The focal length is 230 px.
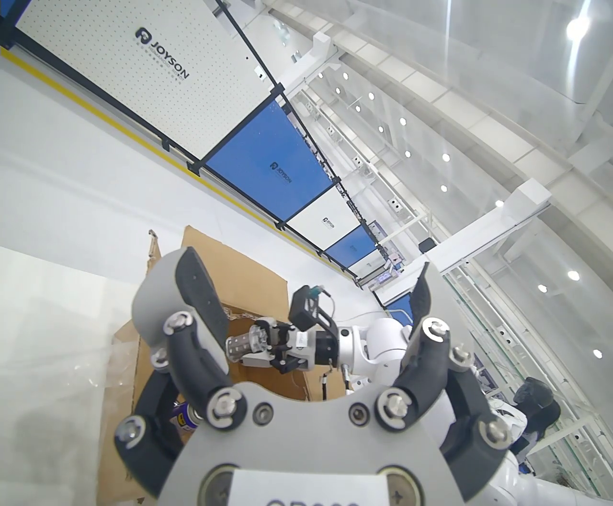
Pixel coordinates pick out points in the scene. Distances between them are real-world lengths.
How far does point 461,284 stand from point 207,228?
9.285 metres

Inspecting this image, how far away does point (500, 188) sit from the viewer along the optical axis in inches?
271.12

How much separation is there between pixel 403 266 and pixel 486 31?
6.714 meters

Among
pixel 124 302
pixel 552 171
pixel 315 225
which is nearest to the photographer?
pixel 124 302

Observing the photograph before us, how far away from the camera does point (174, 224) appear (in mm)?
1580

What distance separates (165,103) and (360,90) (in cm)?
936.7

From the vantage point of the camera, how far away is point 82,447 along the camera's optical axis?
0.263m

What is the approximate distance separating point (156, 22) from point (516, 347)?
11.219 metres

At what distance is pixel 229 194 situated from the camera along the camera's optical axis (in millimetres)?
2642

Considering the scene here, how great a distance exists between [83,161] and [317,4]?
11561 millimetres

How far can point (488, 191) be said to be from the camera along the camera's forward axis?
23.343 feet

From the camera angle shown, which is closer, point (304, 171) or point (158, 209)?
point (158, 209)

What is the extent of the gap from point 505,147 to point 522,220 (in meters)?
2.168

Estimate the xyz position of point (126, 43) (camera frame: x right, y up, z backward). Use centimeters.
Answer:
(-124.6, 139.0, -137.3)

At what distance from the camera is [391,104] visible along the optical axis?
8.206 metres

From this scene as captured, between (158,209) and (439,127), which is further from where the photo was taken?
(439,127)

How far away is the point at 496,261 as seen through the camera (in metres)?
7.982

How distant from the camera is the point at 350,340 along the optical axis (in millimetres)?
381

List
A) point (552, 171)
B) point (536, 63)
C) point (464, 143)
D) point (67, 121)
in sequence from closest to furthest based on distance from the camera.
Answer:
point (67, 121) < point (536, 63) < point (552, 171) < point (464, 143)

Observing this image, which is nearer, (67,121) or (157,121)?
(67,121)

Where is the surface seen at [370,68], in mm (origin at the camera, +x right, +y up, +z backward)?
(2154, 6989, -8355)

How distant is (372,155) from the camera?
29.908 feet

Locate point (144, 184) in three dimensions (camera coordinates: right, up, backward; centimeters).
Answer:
(-117.3, 47.6, -154.3)
